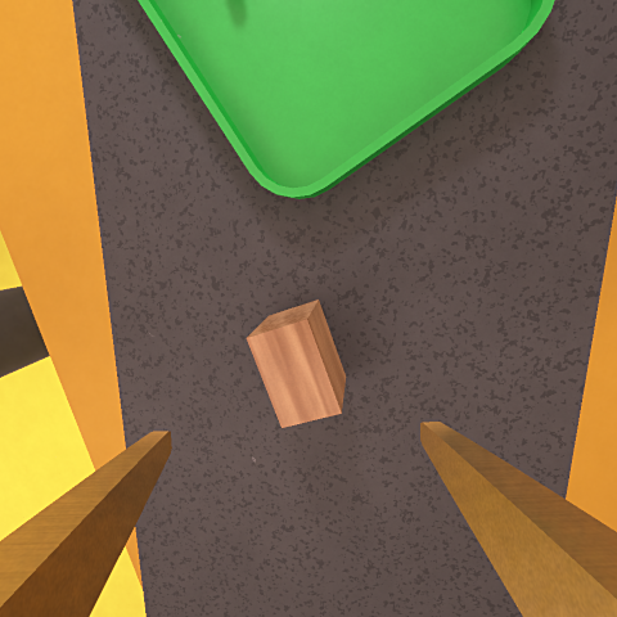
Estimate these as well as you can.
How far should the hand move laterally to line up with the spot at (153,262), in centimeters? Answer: left: 7.8
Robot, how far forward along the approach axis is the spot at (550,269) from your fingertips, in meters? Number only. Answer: 0.062
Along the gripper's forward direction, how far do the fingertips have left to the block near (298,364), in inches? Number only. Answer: 1.9
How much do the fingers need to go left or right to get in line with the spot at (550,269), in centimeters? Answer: right: 12.0
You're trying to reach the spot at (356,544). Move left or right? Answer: right
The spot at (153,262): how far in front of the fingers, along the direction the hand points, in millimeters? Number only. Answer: 100
